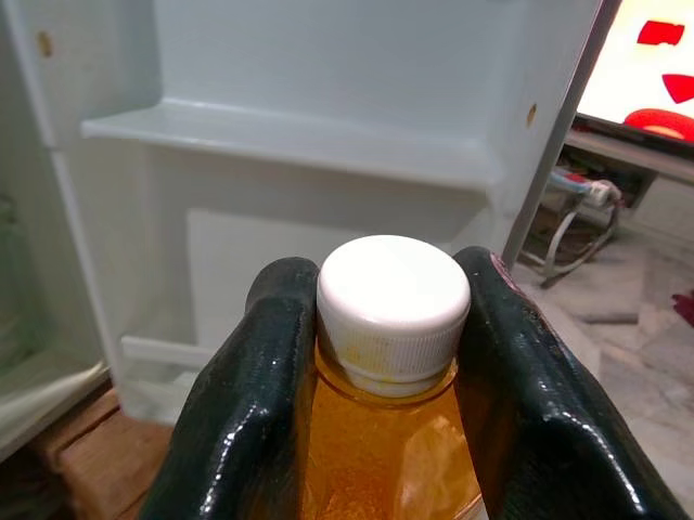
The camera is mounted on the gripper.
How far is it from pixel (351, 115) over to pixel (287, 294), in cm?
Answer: approx. 29.6 cm
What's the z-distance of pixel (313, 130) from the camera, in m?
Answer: approx. 0.350 m
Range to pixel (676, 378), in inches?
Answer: approx. 43.6 in
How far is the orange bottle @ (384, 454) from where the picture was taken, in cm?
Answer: approx. 8.8 cm
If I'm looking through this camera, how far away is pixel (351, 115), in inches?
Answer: approx. 13.6 in
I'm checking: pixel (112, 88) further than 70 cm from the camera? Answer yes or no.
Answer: no
